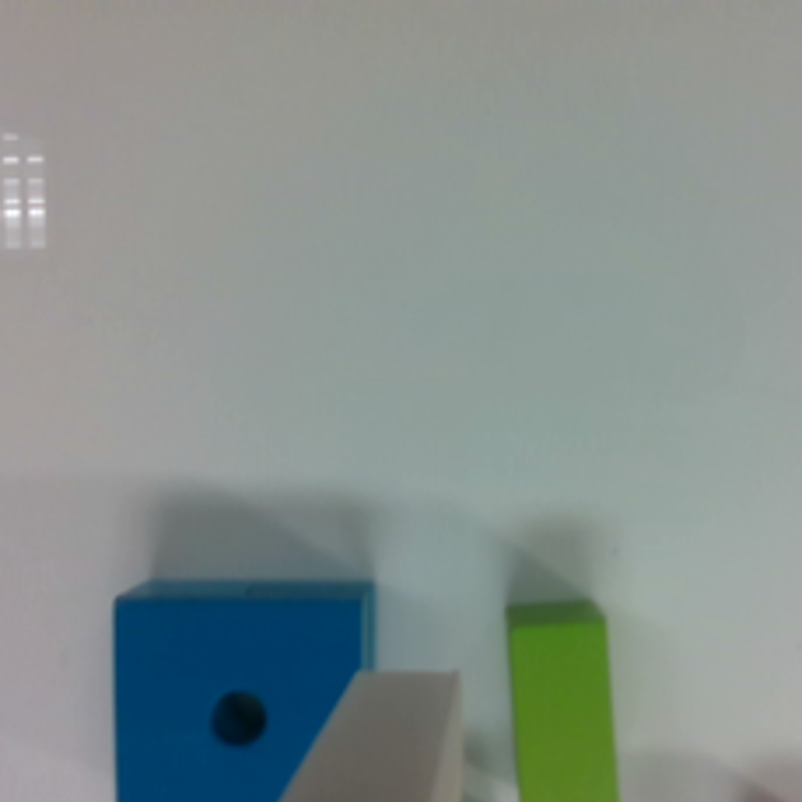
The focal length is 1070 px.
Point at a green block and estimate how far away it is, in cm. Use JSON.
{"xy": [558, 639], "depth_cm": 30.8}
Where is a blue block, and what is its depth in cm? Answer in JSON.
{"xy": [232, 670], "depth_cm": 30.7}
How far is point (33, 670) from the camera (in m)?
0.336
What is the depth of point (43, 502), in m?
0.333
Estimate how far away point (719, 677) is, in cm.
33.6
